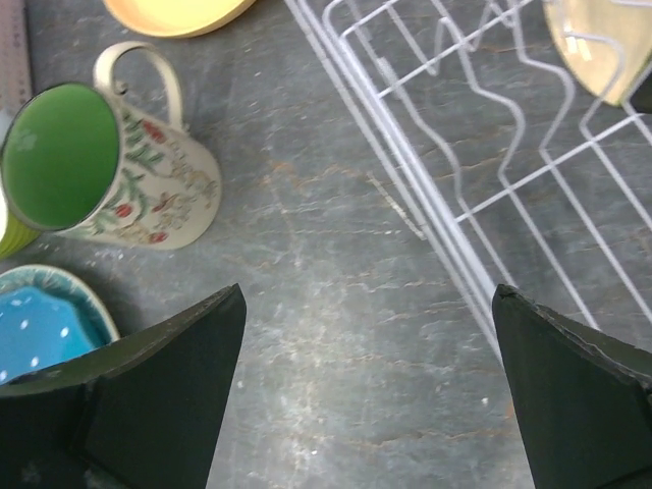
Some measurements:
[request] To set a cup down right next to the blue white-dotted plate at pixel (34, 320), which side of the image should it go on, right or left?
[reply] left
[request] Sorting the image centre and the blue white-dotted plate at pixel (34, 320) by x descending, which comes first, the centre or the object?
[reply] the centre
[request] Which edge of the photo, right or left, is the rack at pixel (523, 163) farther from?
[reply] left
